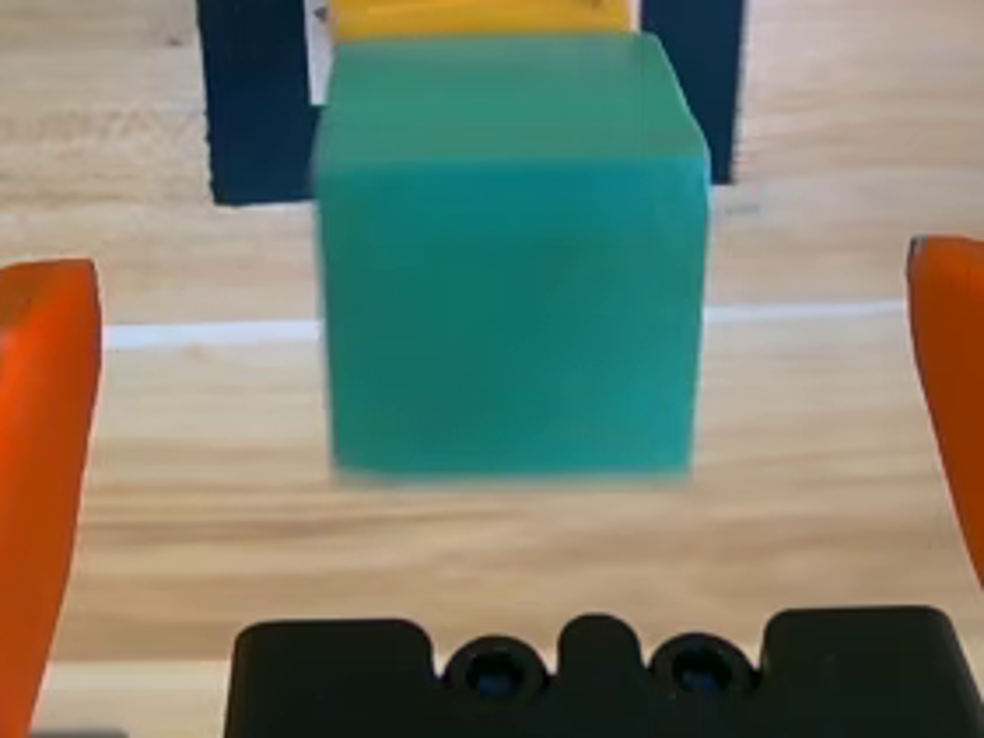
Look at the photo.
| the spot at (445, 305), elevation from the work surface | 0.120 m |
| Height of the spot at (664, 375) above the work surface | 0.120 m |
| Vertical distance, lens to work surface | 0.247 m |
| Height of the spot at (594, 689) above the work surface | 0.190 m |
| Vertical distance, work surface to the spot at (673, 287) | 0.121 m |
